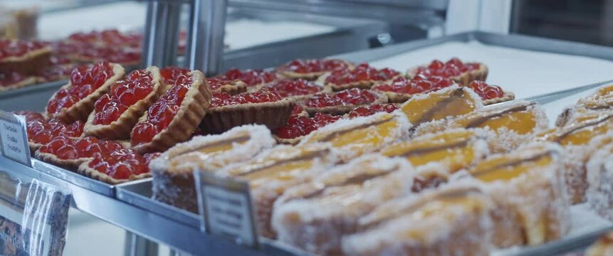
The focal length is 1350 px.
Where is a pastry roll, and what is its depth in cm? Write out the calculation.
Location: (203, 159)
Opposite edges: (152, 189), (266, 128)
Size in pixels = sqrt((266 - 152)**2 + (189 - 128)**2) = 129 px
Real size ~ 10.1 cm
Distance from the camera = focal length * real size / size in pixels = 1350 * 10.1 / 129 = 105.7 cm
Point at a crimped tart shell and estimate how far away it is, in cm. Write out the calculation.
Location: (248, 115)
Opposite edges: (200, 124), (292, 109)
Size in pixels = sqrt((292 - 200)**2 + (124 - 109)**2) = 93 px
Real size ~ 8.6 cm
Distance from the camera = focal length * real size / size in pixels = 1350 * 8.6 / 93 = 124.8 cm
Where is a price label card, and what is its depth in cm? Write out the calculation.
Location: (226, 208)
Opposite edges: (197, 170), (254, 247)
Size in pixels = sqrt((254 - 197)**2 + (247 - 170)**2) = 96 px
Real size ~ 6.7 cm
Distance from the camera = focal length * real size / size in pixels = 1350 * 6.7 / 96 = 94.2 cm
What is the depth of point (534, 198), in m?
0.93
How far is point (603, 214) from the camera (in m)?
0.99
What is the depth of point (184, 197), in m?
1.05
